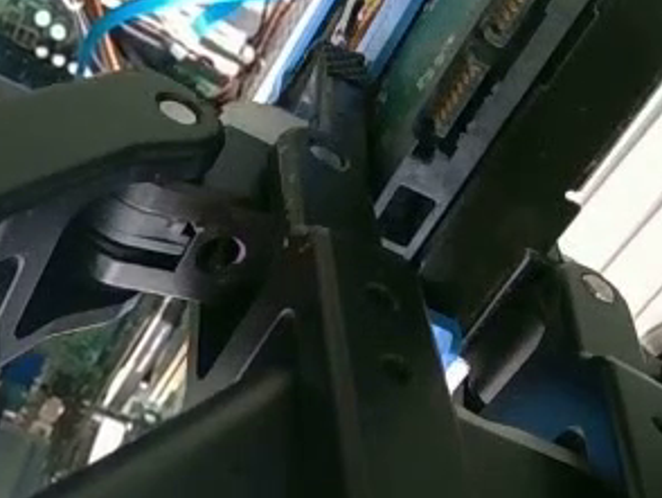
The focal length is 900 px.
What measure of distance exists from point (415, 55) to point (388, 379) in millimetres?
73

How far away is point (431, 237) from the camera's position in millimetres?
131

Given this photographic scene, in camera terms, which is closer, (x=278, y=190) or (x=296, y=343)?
(x=296, y=343)

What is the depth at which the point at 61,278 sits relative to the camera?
0.103 metres

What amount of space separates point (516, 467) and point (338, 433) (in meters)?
0.024

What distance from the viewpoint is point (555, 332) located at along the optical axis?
118 millimetres

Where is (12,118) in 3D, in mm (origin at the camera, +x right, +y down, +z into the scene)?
(-33, -14, 94)

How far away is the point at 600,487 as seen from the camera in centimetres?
9.0

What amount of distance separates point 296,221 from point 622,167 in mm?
445

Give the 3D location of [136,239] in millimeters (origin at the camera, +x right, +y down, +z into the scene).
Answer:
(-23, -1, 106)

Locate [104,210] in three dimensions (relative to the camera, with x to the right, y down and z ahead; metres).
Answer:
(-0.026, -0.004, 0.103)

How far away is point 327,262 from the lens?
0.092 meters

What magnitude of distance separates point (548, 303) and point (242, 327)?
4.4 centimetres

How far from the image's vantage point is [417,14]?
0.483 feet

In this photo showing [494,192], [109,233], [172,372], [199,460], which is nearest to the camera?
[199,460]

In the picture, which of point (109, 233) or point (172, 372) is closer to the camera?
point (109, 233)

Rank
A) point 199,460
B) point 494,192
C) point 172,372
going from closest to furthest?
point 199,460, point 494,192, point 172,372

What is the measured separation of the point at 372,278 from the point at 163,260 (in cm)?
2.8

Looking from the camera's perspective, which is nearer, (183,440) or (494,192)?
(183,440)

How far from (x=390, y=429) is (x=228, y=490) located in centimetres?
1.4

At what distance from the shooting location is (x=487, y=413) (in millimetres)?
124

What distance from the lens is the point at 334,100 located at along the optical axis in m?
0.139

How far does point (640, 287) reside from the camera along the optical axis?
55.6cm
